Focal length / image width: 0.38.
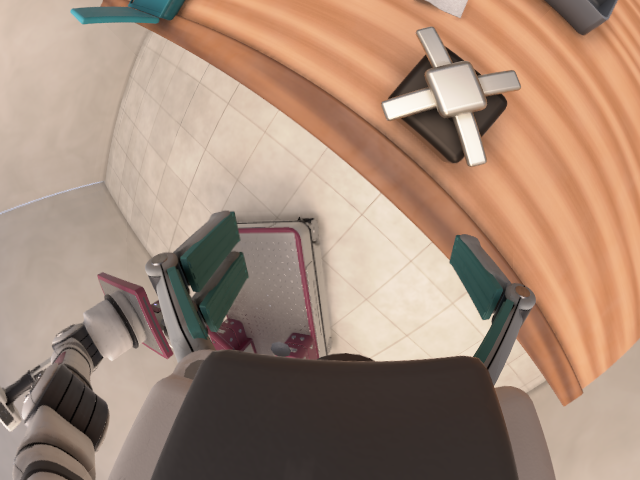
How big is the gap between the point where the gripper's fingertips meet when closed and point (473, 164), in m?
0.108

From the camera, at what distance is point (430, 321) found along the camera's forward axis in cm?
108.3

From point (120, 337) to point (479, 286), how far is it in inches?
27.11

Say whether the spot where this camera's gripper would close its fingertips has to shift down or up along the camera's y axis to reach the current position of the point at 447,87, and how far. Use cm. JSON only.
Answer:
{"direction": "up", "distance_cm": 10.2}

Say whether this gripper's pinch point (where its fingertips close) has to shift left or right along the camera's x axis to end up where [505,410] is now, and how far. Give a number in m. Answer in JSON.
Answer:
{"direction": "right", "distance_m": 0.019}

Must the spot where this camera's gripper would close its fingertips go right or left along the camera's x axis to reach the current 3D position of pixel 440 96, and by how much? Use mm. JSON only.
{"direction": "right", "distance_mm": 63}

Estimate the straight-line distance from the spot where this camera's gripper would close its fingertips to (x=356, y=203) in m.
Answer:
0.932

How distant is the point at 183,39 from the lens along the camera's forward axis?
0.267 metres

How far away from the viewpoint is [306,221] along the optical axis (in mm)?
1071

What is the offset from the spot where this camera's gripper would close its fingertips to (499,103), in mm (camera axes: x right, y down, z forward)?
(127, -112, 5)

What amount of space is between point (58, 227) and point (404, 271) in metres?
2.649

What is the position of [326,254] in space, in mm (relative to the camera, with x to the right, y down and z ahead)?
(31, 69, 1172)

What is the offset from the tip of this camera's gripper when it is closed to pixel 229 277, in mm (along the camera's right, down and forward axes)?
(-62, 16, -10)

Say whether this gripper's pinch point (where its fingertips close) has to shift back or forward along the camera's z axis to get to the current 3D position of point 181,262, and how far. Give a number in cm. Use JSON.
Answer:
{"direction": "back", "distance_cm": 4.4}

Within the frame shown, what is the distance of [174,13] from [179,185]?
4.364 feet

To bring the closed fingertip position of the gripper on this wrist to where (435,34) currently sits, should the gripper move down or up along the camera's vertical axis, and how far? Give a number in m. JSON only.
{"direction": "up", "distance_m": 0.150}

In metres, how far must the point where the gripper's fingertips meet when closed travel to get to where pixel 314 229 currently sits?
0.955

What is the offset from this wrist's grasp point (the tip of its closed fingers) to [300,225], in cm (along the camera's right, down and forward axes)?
(-9.2, -6.2, 84.7)

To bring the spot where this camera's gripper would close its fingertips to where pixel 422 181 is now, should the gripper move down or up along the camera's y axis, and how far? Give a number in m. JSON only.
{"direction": "up", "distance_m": 0.064}

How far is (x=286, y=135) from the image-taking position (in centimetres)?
104.8
